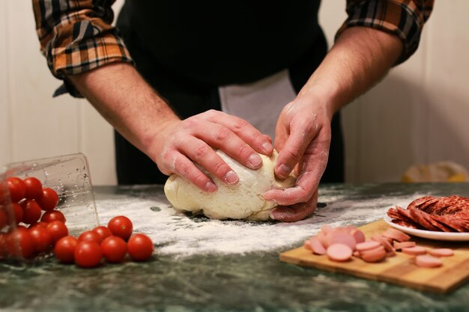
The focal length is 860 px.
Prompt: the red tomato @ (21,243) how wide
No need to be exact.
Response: roughly 29mm

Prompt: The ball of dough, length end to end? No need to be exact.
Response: roughly 174mm

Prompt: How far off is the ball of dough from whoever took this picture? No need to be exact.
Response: roughly 1197mm

